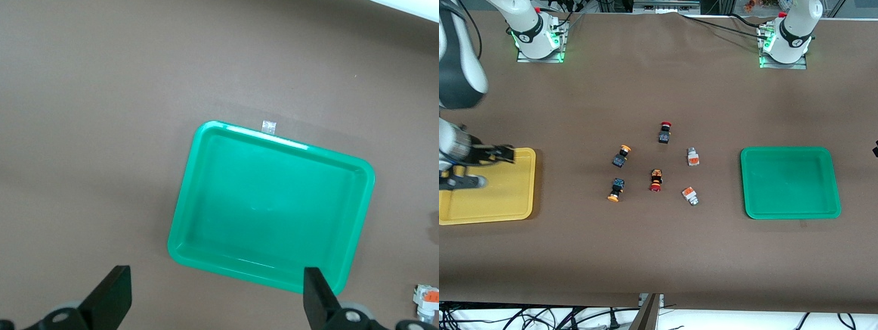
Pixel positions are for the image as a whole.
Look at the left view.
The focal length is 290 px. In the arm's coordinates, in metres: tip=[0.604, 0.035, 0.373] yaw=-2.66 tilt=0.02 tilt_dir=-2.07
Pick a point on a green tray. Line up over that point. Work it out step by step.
Green tray: pixel (272, 205)
Going straight down, the gripper lands at: (227, 180)
Gap right in the image ~ 0.083 m
Gap up in the image ~ -0.049 m
Image right, in the arm's axes = (cos(yaw), sin(yaw)) = (cos(-2.66), sin(-2.66)) = (-0.886, -0.463)
Image up, in the arm's axes = (-sin(yaw), cos(yaw)) = (0.463, -0.886)
Move = gap right * image right + gap up * image up = 0.083 * (-0.886, -0.463) + (-0.049) * (0.463, -0.886) = (-0.096, 0.005) m
New position = tip + move = (0.604, 0.035) + (-0.096, 0.005) = (0.508, 0.040) m
Length of the move = sqrt((-0.096)**2 + 0.005**2) = 0.096 m
Lined up already (within 0.02 m)? 0.096 >= 0.02, so no
